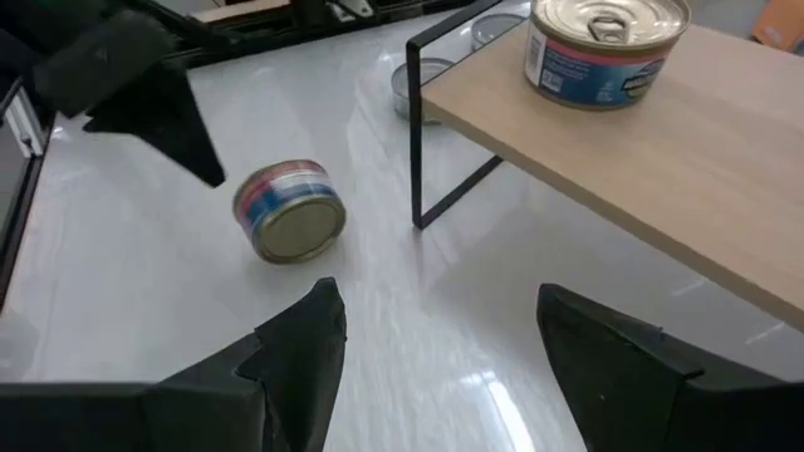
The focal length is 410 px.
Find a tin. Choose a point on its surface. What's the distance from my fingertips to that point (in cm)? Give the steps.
Where the fingertips would meet: pixel (445, 297), depth ~ 10.9 cm
Tin: pixel (289, 207), depth ~ 30.8 cm
Ahead = object depth - fingertip depth = 30.8 - 10.9 = 19.9 cm
Right of the fingertips ~ -9.9 cm
Down from the fingertips ~ -3.4 cm
Distance = sqrt(ahead**2 + right**2 + down**2) = sqrt(19.9**2 + (-9.9)**2 + (-3.4)**2) = 22.5 cm
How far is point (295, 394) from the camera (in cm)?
7.1
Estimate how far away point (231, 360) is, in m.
0.064
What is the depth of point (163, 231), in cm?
39.9
